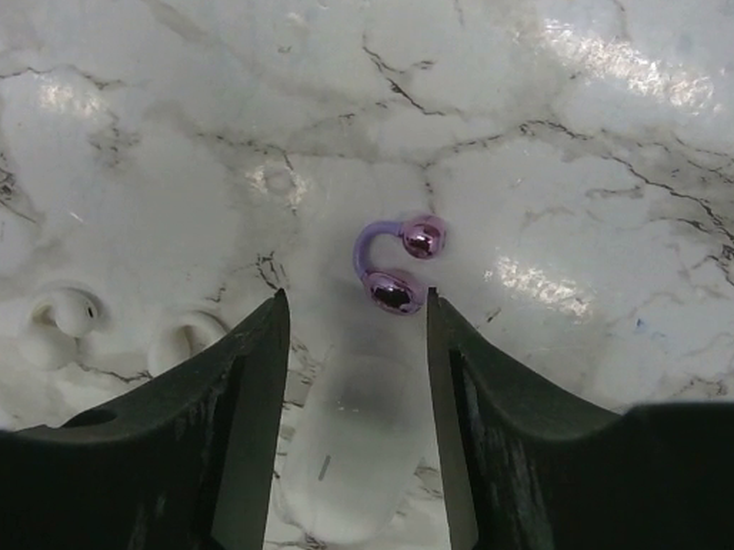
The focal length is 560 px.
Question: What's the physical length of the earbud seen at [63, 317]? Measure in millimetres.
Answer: 27 millimeters end to end.

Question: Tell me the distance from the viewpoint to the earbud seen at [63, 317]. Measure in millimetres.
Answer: Roughly 175 millimeters from the viewpoint.

